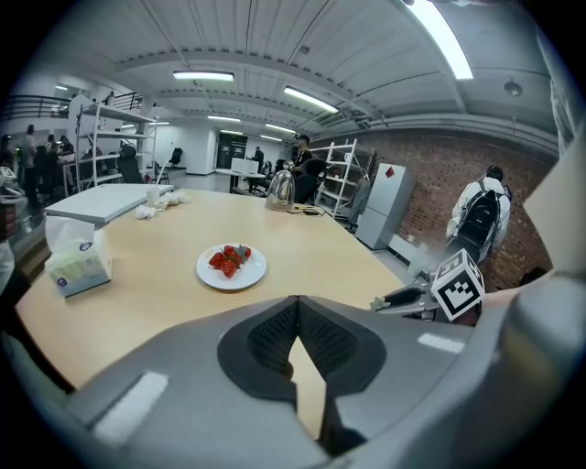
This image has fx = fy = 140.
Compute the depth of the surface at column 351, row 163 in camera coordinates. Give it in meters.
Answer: 2.79
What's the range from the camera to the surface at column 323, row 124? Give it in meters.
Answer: 3.49
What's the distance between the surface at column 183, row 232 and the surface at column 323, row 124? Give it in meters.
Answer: 4.64
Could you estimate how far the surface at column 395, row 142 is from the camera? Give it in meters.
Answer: 2.27
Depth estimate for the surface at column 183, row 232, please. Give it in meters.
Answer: 0.35
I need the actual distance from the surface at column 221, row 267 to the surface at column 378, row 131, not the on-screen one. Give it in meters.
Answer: 4.01
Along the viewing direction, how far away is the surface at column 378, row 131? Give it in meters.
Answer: 2.59
